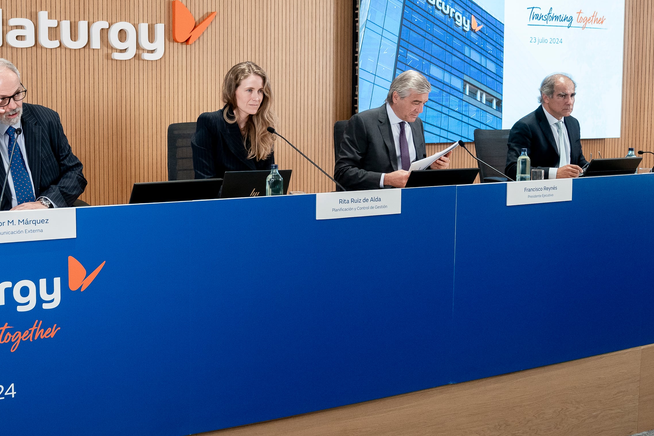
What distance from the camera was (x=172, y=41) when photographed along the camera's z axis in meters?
5.58

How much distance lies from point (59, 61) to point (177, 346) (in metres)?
3.65

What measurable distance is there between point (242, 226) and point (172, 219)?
0.75 ft

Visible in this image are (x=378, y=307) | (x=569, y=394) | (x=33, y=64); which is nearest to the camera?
(x=378, y=307)

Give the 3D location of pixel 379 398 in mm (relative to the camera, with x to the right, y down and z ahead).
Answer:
(179, 620, 2600)

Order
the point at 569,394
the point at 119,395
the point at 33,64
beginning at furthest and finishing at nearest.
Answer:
the point at 33,64 → the point at 569,394 → the point at 119,395

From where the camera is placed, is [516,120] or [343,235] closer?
[343,235]

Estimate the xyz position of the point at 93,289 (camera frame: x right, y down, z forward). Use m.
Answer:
(-0.65, 0.20, 2.05)

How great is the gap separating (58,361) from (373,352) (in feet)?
3.44

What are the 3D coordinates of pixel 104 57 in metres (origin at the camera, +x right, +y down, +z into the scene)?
(-1.64, -1.18, 5.35)

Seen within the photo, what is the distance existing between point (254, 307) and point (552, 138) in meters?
2.30

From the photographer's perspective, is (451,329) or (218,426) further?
(451,329)

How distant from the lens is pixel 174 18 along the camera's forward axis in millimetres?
5524

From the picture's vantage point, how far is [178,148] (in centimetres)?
425

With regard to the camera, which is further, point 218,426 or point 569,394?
point 569,394

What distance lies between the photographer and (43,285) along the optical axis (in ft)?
6.49

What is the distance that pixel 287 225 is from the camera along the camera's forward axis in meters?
2.36

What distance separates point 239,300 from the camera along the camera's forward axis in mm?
2294

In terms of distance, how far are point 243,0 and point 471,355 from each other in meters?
3.95

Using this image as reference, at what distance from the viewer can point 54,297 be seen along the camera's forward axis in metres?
2.00

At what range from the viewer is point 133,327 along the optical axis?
2124 mm

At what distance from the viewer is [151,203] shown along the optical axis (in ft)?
7.04

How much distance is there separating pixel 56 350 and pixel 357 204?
105 centimetres
